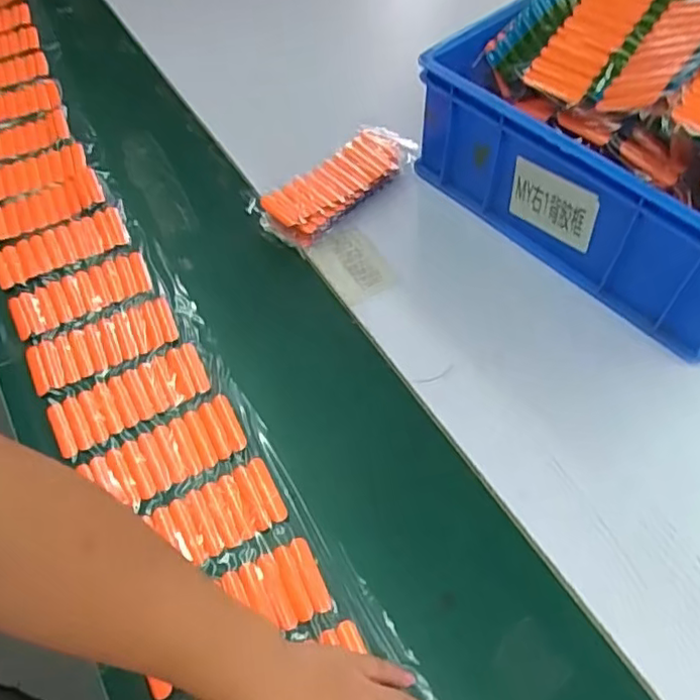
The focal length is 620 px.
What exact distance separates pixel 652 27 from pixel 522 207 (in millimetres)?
210

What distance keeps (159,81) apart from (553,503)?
0.76 metres

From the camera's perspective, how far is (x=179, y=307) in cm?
68.0

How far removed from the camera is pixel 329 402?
656mm

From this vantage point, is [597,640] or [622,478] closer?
[597,640]

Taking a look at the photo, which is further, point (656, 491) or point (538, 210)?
point (538, 210)

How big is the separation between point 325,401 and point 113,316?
0.811ft

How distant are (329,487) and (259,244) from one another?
0.30 m

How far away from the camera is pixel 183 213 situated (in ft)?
2.53

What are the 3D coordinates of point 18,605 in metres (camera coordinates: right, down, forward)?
(-0.162, 0.125, 0.293)

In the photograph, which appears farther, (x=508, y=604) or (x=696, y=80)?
(x=696, y=80)

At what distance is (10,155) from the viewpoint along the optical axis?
82.0 cm

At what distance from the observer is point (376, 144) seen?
762 mm

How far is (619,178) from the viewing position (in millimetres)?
557

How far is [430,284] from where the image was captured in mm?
670

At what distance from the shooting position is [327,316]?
0.69 meters

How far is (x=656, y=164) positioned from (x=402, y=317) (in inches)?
11.38

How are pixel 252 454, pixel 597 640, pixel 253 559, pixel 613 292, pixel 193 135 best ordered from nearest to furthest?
pixel 597 640 < pixel 253 559 < pixel 252 454 < pixel 613 292 < pixel 193 135

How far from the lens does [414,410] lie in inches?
23.41

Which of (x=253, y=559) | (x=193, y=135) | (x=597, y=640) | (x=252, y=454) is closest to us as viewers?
(x=597, y=640)

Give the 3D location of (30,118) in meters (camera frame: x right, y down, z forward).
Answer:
(-0.451, -0.327, 0.865)

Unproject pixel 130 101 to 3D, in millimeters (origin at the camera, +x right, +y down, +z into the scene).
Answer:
(-326, -368, 915)

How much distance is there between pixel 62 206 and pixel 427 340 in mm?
484
